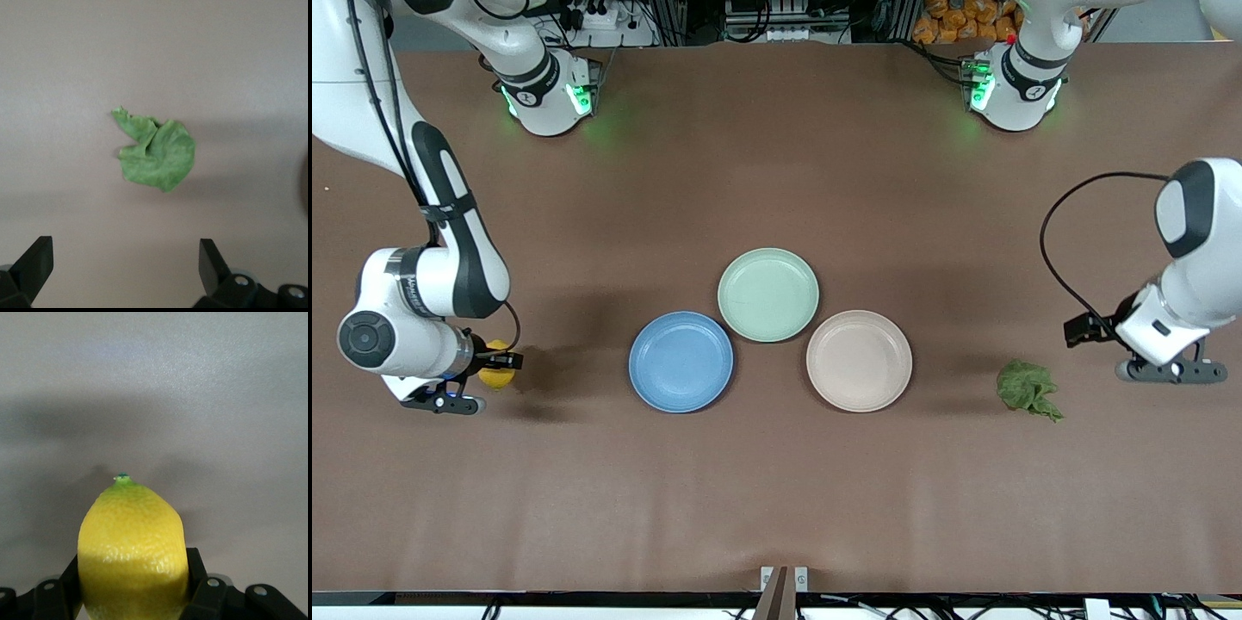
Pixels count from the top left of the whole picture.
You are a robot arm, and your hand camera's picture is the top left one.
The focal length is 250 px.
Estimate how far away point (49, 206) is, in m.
0.363
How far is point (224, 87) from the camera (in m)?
0.338
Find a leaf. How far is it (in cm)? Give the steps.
Position in the image: (156, 154)
Endpoints: (140, 183), (157, 121)
Size in the image = √((157 − 140)² + (183 − 121)²) = 64 px
Real size ≈ 9.2 cm
Depth = focal length × real size / size in the image = 250 × 9.2 / 64 = 35.9 cm
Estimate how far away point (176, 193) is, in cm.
35.9
